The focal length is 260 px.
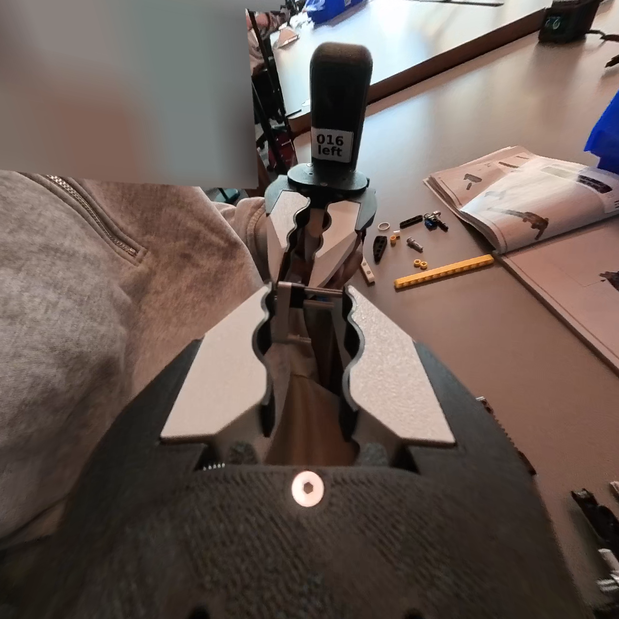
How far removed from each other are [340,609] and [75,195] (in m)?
0.280

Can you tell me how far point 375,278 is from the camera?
320 millimetres

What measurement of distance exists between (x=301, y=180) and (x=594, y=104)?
1.567 ft

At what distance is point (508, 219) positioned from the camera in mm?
275

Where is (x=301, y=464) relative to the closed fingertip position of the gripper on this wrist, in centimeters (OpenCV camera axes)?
(-0.7, 15.2, 7.8)

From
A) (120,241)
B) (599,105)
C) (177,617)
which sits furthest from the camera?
(599,105)

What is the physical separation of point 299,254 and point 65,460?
22.7 centimetres

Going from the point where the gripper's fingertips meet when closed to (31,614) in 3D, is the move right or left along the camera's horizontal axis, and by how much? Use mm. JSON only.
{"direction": "left", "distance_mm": 42}

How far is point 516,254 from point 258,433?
0.319 meters

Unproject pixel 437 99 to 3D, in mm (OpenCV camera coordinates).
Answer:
(262, -431, 534)

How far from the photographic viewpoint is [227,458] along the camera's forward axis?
2.60 inches

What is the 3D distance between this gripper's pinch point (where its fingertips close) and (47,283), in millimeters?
166

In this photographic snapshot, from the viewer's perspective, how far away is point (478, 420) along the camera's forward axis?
0.219 ft

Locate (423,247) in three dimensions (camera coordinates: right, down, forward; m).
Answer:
(0.142, -0.077, 0.322)

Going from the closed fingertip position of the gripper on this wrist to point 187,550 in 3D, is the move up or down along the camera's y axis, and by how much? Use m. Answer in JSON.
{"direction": "down", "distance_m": 0.054}

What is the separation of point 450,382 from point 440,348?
188 millimetres

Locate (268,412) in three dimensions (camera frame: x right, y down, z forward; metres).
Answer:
(-0.012, 0.029, 0.073)

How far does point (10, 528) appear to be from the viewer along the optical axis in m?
0.144

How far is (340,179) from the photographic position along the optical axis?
23.0 cm

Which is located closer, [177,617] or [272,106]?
[177,617]

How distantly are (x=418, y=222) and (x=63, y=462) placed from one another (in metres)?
0.417

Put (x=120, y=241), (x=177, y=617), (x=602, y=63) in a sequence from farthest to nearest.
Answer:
(x=602, y=63) → (x=120, y=241) → (x=177, y=617)

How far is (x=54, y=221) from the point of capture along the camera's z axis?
0.179 meters

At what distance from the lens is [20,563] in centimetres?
18.2

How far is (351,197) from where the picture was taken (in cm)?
21.9

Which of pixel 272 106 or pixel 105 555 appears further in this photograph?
pixel 272 106

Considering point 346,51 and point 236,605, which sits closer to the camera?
point 236,605
